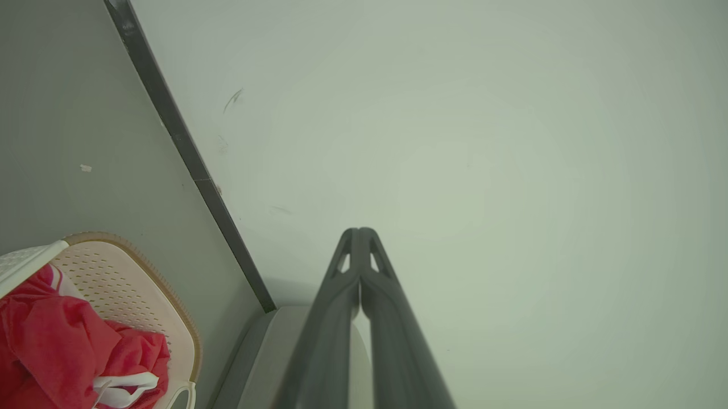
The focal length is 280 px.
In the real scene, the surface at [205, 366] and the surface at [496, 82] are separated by 82.7 cm, point to point.
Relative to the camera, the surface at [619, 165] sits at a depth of 48.4 cm.
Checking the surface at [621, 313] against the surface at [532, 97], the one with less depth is the surface at [532, 97].
